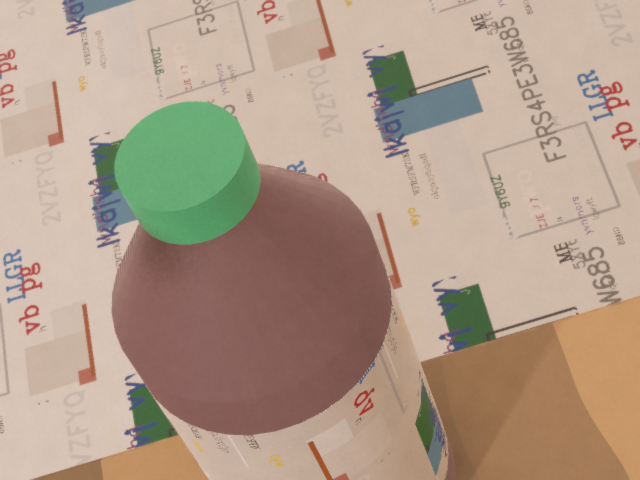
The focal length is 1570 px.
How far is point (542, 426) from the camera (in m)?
0.48
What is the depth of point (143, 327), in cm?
37.2
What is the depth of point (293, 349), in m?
0.36
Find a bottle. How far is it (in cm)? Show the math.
Position in the image: (265, 313)
Opposite edges: (129, 359), (384, 265)
Span in pixels = √((384 - 129)² + (359 - 265)²) = 272 px
Actual span ≈ 6.6 cm
Distance = focal length × actual span / span in pixels = 1570 × 6.6 / 272 = 38.1 cm
